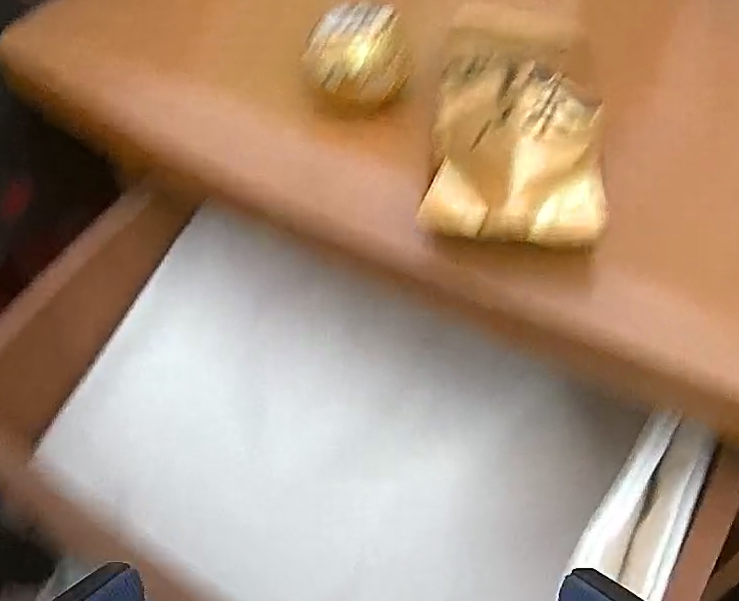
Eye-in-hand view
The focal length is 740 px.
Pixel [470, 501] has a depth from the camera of 327 millimeters.
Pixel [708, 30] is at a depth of 322 millimeters.
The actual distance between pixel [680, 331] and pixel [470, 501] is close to 148 millimeters.
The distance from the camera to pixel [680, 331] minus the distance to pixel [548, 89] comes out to -34 millimeters.
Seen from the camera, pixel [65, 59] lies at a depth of 314 millimeters.
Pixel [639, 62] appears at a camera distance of 300 millimeters.
